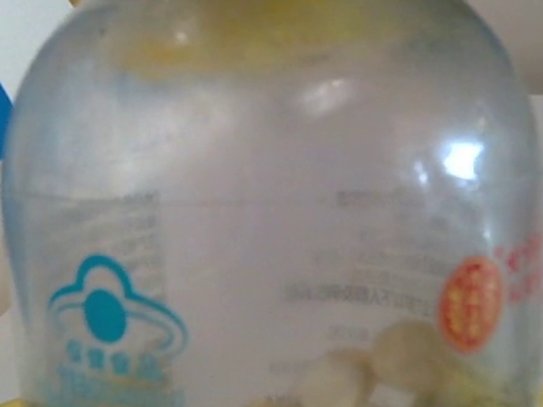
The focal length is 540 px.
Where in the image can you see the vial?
[283, 245]

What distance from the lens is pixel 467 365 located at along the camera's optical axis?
5.2 cm

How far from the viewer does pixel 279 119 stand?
2.04 inches

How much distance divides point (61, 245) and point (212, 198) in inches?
0.66

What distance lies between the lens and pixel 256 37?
55mm

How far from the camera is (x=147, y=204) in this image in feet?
0.167

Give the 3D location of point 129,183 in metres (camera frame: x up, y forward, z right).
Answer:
(0.002, 0.052, -0.014)

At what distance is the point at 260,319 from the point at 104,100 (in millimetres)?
27

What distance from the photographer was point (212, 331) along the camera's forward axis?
1.98 inches

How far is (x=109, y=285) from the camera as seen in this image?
0.052 metres

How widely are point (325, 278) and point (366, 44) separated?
0.025 meters

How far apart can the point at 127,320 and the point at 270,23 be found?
0.033 m

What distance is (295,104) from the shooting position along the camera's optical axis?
52mm

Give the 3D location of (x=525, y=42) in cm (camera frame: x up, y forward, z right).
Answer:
(19.4, 63.0, 30.7)

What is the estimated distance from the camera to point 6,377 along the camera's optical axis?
0.468 meters
